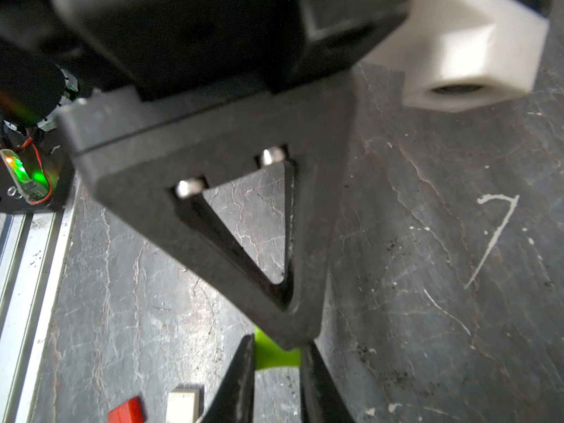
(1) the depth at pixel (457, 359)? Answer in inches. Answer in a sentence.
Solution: In camera coordinates, pixel (457, 359) has a depth of 6 inches.
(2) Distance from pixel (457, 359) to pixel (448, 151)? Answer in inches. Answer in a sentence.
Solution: Pixel (448, 151) and pixel (457, 359) are 5 inches apart.
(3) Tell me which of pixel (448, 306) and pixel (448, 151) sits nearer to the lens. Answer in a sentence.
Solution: For pixel (448, 306) versus pixel (448, 151), closer to the camera is pixel (448, 306).
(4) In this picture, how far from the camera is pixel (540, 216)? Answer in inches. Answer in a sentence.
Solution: From where the picture was taken, pixel (540, 216) is about 6 inches away.
